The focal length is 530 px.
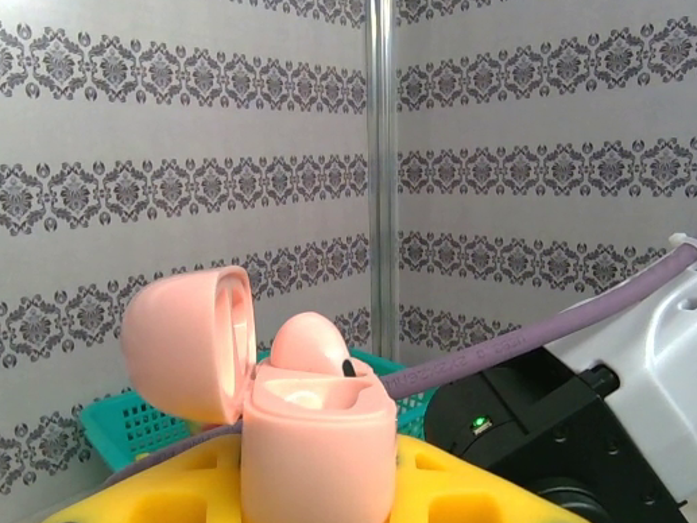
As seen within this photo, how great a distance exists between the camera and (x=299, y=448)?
0.198ft

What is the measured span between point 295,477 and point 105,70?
61.5 centimetres

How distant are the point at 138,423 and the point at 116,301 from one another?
14.5cm

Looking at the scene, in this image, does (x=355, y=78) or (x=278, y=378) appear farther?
(x=355, y=78)

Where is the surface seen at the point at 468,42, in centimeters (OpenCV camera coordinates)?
(17.6, -32.3, 80.3)

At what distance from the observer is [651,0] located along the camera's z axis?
65.2cm

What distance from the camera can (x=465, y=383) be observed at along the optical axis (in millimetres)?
221

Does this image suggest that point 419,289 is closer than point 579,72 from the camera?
No

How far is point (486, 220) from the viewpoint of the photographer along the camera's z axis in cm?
83.1

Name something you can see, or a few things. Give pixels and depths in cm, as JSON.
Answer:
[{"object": "pink charging case", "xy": [313, 473], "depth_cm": 6.1}]

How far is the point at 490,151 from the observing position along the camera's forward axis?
0.809 m

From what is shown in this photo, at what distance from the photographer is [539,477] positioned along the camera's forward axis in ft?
0.562

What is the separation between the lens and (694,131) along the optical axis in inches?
25.41

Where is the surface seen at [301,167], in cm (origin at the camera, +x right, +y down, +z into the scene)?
(-7.2, -14.1, 80.5)

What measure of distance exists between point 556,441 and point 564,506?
19 millimetres

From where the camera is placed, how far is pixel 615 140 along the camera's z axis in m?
0.700

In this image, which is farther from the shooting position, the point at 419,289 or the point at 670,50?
the point at 419,289

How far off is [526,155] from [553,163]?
0.040 meters
